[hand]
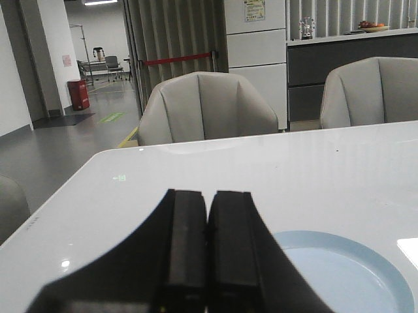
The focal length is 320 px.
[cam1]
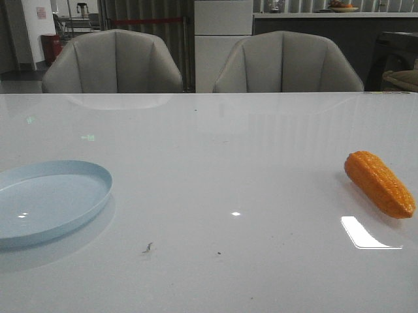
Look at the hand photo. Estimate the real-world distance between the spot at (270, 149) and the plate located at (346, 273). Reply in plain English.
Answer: Straight-line distance, the spot at (270, 149) to the plate located at (346, 273): 0.442 metres.
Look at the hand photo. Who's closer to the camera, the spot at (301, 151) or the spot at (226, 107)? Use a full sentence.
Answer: When the spot at (301, 151) and the spot at (226, 107) are compared by distance to the camera, the closer is the spot at (301, 151).
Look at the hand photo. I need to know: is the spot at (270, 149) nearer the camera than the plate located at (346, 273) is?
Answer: no
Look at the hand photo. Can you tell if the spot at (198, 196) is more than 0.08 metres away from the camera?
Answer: yes
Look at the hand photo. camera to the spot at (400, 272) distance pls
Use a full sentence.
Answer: Seen from the camera, the spot at (400, 272) lies at a depth of 0.350 metres.
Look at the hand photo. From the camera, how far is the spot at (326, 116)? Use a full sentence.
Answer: The camera depth at the spot at (326, 116) is 0.997 metres.
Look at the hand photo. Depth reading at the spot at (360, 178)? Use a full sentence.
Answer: The range from the camera to the spot at (360, 178) is 0.590 metres.
